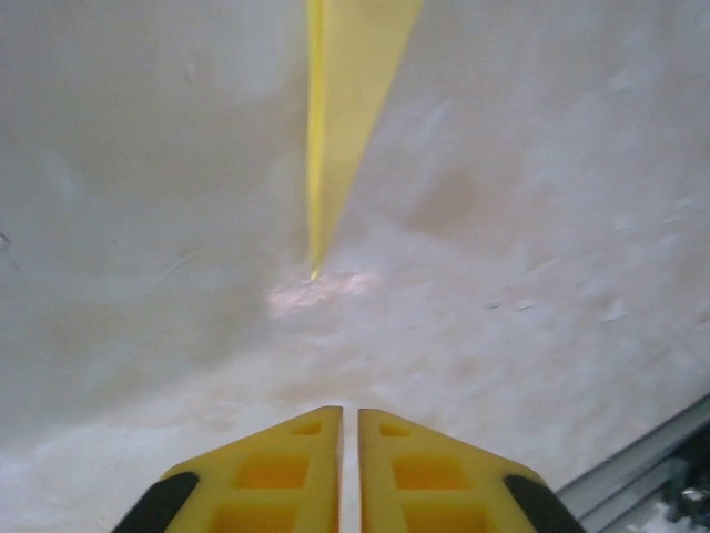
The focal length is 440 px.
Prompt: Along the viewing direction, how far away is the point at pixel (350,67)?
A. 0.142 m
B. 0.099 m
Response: B.

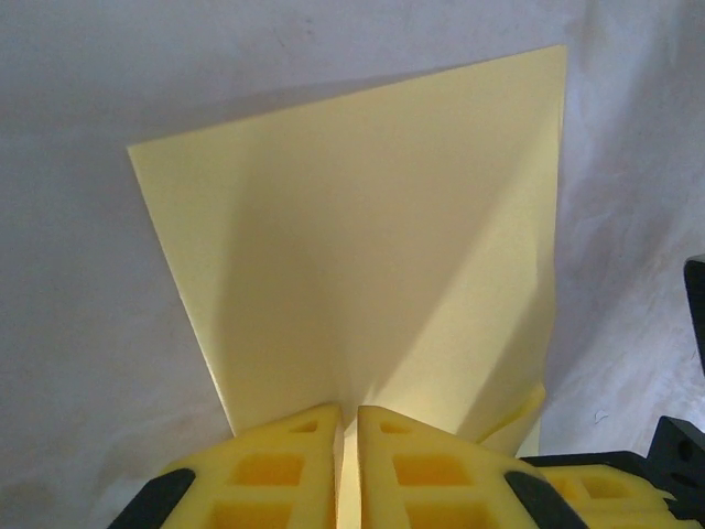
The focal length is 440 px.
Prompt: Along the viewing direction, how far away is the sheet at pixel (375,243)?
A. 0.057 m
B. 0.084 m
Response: B.

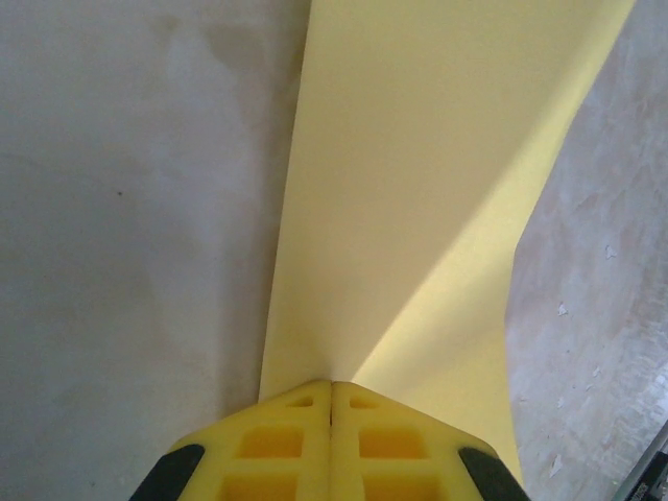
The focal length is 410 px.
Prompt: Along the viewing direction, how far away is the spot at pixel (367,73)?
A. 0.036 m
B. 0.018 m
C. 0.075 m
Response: C.

